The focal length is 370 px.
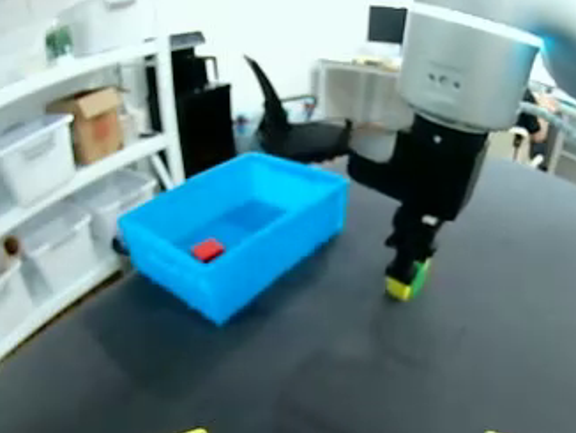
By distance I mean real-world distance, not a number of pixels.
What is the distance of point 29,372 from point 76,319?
8.4cm

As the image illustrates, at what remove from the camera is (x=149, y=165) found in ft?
5.72

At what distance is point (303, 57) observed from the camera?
105.82 inches

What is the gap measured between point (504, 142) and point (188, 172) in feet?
5.06

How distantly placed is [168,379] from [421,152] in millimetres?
280

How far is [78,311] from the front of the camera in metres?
0.37

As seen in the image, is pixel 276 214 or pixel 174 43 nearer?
pixel 276 214

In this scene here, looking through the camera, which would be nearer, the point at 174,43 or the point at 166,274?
the point at 166,274

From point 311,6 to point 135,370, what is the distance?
290.5cm

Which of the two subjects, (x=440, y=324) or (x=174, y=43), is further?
(x=174, y=43)

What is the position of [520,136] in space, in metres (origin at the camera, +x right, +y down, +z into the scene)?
(1.072, -0.439, 1.514)

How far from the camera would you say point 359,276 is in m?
0.40

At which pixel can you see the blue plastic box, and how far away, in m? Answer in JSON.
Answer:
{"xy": [232, 230], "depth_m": 0.486}

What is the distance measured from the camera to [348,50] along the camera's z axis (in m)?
3.04

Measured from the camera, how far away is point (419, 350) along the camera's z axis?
302mm

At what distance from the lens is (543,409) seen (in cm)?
23.0

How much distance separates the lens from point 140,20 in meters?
1.25

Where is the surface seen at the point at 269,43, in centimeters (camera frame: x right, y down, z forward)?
(-16.5, -122.4, 242.4)
